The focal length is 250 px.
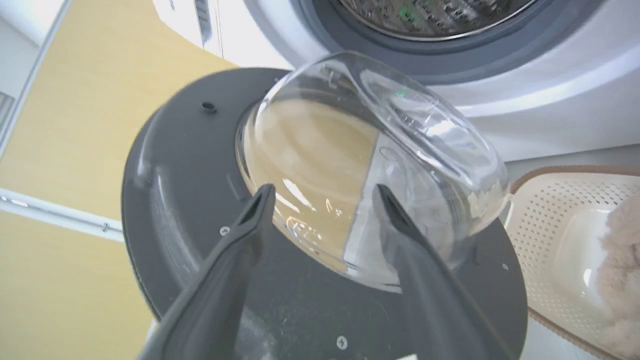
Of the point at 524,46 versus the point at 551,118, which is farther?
the point at 551,118

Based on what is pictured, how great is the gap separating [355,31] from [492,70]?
23.5 centimetres

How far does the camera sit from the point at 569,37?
26.8cm

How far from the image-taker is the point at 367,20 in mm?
470

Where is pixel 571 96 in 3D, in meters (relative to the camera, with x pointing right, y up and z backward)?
(0.366, 0.116, -0.339)

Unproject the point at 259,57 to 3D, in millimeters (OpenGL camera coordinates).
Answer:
(-112, 226, -463)

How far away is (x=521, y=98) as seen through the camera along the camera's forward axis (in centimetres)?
38.0

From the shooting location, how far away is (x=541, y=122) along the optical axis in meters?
0.41

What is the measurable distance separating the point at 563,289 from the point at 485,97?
32.9cm

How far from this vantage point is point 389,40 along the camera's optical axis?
456mm

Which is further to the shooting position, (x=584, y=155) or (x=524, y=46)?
(x=584, y=155)

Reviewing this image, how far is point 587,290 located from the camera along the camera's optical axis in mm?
332

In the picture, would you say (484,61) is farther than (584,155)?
No

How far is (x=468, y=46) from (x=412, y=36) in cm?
11.3

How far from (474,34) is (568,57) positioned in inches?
4.98

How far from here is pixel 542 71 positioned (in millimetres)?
323

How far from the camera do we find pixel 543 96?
0.36 metres
